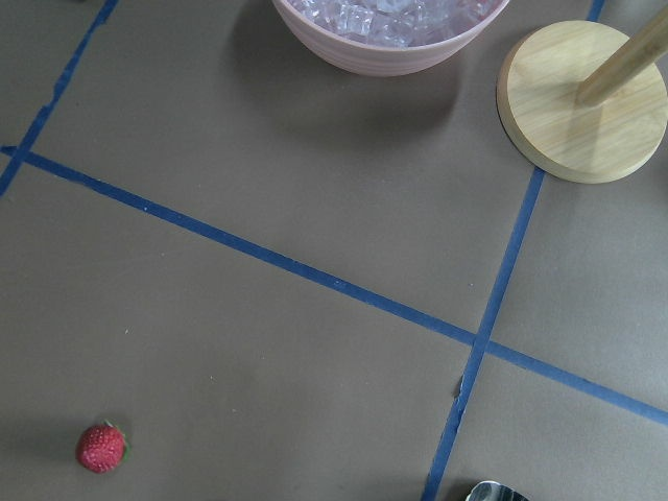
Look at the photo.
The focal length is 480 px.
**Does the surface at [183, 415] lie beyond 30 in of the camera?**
no

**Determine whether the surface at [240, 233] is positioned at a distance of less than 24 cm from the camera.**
no

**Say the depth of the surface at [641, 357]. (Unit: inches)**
about 15.2 in

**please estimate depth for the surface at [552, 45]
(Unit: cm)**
about 42.1 cm

